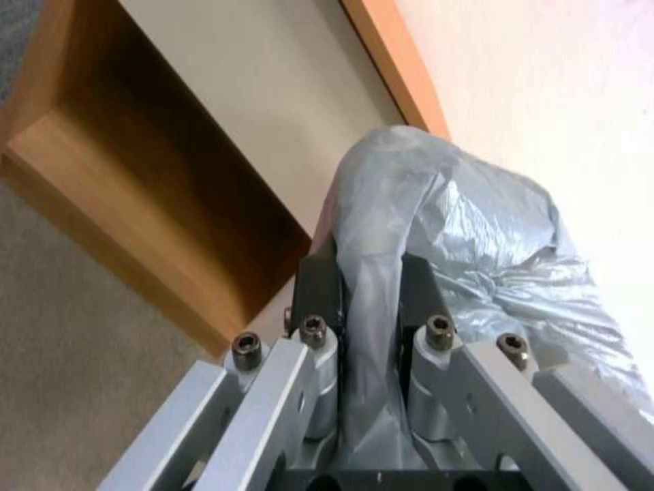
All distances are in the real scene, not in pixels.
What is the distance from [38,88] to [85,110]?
10.8 centimetres

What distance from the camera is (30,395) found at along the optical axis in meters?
0.36

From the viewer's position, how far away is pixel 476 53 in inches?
23.85

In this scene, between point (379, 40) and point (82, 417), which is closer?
point (379, 40)

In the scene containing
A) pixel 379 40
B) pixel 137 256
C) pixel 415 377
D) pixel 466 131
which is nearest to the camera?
pixel 415 377

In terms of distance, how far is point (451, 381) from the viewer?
0.08m

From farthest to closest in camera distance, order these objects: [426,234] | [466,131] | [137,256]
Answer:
[466,131] > [137,256] > [426,234]

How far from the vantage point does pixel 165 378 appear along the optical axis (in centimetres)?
48.2

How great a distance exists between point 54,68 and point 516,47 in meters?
0.69

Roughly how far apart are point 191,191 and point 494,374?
0.56m

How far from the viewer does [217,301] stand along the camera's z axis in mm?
523

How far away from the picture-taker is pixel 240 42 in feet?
0.95

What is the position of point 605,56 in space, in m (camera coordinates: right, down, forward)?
(0.500, -0.254, 0.592)

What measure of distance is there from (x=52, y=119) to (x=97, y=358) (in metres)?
0.23

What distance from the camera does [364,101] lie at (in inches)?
11.86

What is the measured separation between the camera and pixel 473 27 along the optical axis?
58.5 centimetres

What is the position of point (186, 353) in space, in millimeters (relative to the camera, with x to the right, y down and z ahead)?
(-220, 127, 518)

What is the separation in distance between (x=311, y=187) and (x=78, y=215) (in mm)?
297

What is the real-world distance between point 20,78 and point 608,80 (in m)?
0.88

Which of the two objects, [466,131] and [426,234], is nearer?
[426,234]

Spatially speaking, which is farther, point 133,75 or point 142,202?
point 133,75

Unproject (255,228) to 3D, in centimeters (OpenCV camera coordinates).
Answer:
(-14.1, -2.4, 65.4)

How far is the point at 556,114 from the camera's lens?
0.65 m
